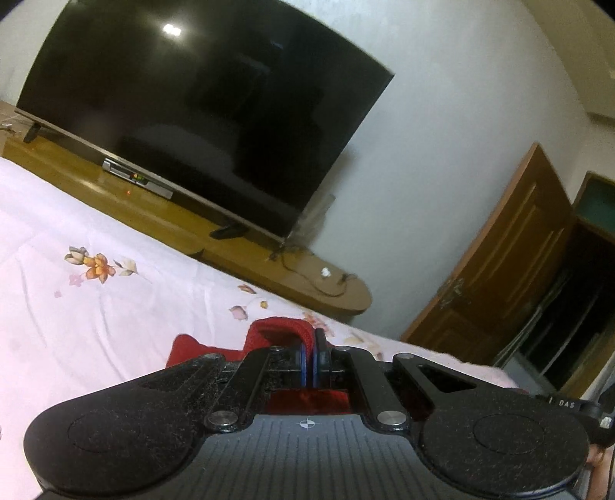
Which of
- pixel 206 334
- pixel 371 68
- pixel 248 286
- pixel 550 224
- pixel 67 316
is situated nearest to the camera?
pixel 67 316

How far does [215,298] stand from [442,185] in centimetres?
127.2

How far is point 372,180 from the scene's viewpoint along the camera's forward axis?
3.989 feet

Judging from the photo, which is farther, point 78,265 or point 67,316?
point 78,265

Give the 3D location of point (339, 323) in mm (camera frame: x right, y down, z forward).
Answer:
(68, 124, 604)

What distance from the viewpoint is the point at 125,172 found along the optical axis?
2.459 feet

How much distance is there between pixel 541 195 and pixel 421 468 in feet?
6.16

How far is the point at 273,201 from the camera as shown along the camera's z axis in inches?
35.56

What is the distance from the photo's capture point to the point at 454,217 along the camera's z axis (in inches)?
54.21

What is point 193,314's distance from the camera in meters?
0.36

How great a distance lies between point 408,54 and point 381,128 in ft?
1.32

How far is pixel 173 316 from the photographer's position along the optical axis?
1.079 feet

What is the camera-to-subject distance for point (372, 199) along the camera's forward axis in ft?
4.12

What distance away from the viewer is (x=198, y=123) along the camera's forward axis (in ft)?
2.42

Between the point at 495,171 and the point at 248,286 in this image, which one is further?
the point at 495,171

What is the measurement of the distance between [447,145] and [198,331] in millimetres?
1364

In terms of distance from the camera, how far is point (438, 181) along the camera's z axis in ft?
4.18

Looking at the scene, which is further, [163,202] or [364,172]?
[364,172]

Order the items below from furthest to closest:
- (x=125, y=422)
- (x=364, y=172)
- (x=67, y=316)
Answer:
(x=364, y=172), (x=67, y=316), (x=125, y=422)

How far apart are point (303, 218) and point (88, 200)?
2.477ft

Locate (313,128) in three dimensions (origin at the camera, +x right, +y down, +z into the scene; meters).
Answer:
(0.018, -0.419, 0.813)

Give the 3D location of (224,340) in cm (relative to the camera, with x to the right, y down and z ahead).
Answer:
(-10.8, 9.8, 35.5)

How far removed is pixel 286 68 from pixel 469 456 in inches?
35.98
